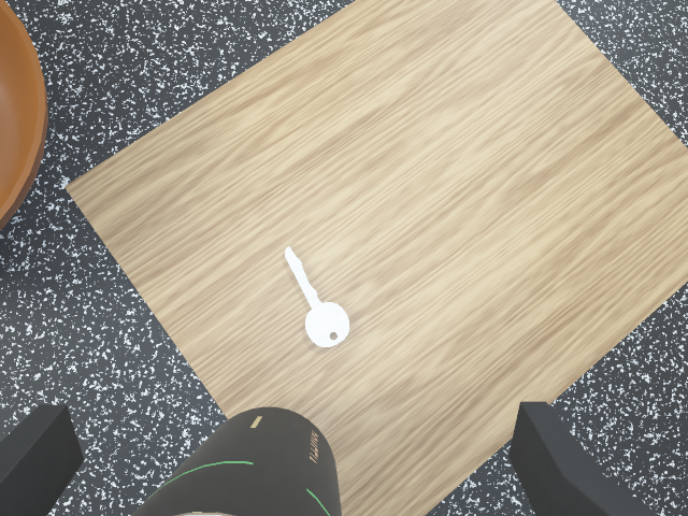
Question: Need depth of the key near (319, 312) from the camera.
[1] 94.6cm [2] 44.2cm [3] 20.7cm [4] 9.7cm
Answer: 3

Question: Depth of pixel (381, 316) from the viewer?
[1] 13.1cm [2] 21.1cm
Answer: 2

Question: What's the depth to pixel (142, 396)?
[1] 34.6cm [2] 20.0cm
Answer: 2

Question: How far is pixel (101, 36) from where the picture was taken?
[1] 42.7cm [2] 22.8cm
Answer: 2

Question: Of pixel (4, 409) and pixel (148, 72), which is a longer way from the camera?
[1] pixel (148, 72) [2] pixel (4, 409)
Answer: 1

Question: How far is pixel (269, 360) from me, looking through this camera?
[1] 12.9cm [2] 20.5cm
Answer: 2

